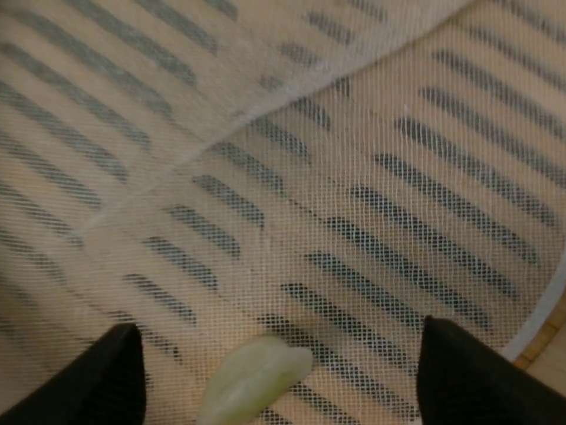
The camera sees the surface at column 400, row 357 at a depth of 20 centimetres.
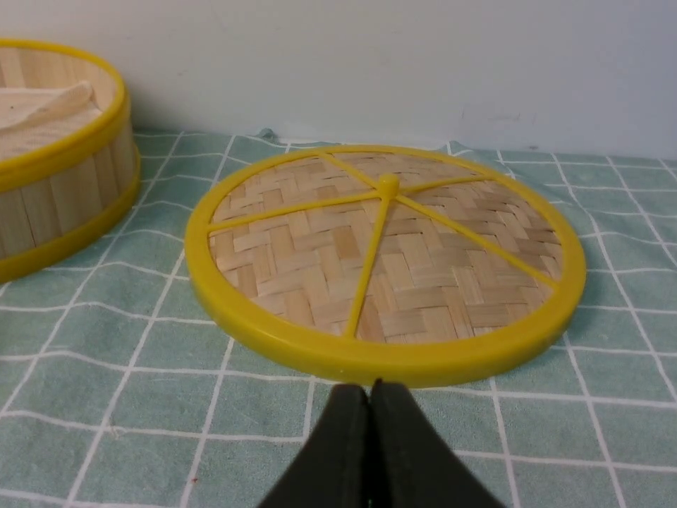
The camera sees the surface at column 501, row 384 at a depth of 32 centimetres.
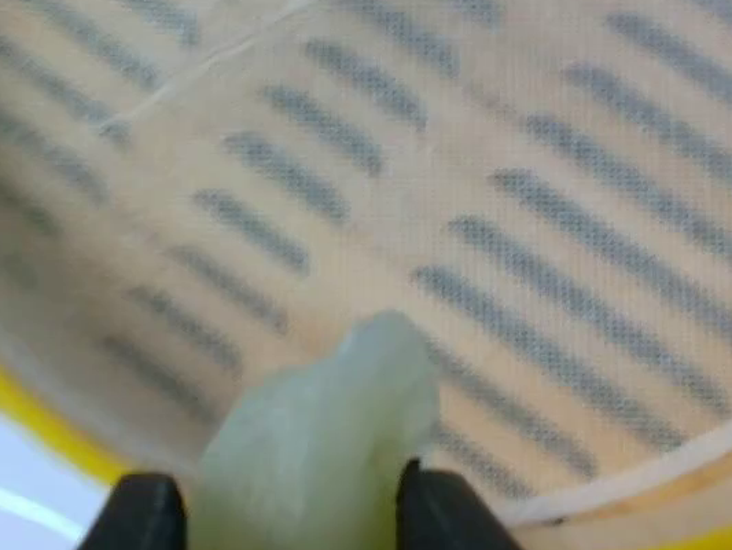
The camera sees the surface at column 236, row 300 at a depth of 28 centimetres.
